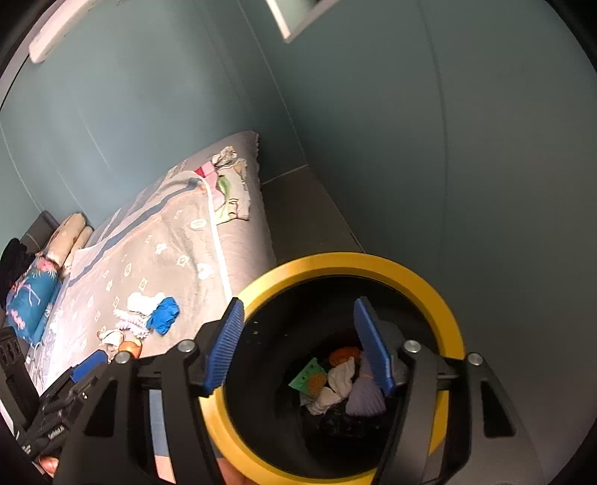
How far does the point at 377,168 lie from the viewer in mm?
478

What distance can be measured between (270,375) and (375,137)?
45.6 cm

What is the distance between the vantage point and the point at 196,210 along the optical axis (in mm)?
607

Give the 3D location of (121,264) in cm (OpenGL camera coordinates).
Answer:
(-63.4, -8.0, -63.3)

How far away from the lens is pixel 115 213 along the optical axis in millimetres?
1511

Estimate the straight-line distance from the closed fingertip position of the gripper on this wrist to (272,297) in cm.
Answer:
16.3

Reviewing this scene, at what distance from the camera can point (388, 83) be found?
25.8 cm

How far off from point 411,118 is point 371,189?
33.1 cm

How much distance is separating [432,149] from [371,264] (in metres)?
0.17

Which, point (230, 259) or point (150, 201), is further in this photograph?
point (150, 201)

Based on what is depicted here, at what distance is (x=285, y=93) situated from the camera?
1.21 meters

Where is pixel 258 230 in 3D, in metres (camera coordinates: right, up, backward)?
(-0.114, 0.033, -0.627)

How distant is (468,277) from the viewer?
10.75 inches

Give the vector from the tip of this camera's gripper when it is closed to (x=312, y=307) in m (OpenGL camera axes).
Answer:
(0.016, -0.051, -0.170)

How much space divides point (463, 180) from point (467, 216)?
0.05m

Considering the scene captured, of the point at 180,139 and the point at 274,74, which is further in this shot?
the point at 180,139

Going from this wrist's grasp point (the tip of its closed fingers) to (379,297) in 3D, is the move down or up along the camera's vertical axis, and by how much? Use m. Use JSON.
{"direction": "down", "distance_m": 0.030}

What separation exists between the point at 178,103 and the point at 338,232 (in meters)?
1.41

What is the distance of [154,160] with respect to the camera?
1.44m

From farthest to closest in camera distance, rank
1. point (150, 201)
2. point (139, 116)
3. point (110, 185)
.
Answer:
1. point (110, 185)
2. point (139, 116)
3. point (150, 201)

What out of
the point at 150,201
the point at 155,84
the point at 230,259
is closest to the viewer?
the point at 230,259

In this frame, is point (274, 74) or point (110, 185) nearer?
point (274, 74)

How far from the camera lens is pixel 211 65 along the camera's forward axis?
3.694ft

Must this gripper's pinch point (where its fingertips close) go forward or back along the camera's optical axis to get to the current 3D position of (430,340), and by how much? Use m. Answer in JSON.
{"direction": "forward", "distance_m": 0.065}

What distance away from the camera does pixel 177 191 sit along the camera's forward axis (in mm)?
794

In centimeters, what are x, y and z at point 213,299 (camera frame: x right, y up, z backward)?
(-15.6, -10.3, -38.4)

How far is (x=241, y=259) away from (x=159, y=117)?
150.3cm
